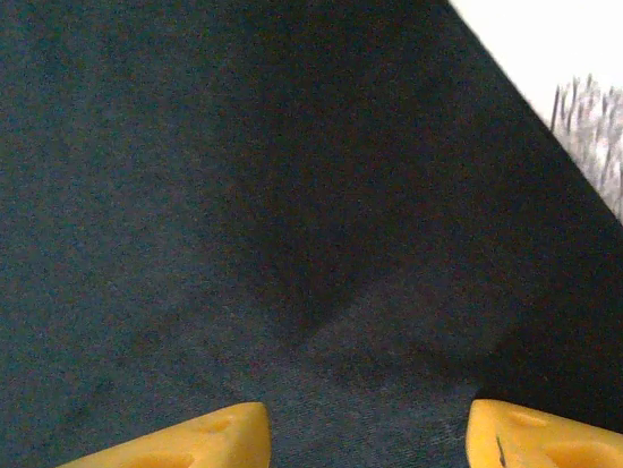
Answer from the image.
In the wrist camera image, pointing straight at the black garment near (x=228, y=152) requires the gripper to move up.
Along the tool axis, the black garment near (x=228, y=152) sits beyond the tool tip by 4.1 centimeters.
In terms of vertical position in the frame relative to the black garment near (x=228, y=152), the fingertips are further down.
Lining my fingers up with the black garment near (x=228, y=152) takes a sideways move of 3.5 centimeters to the left.
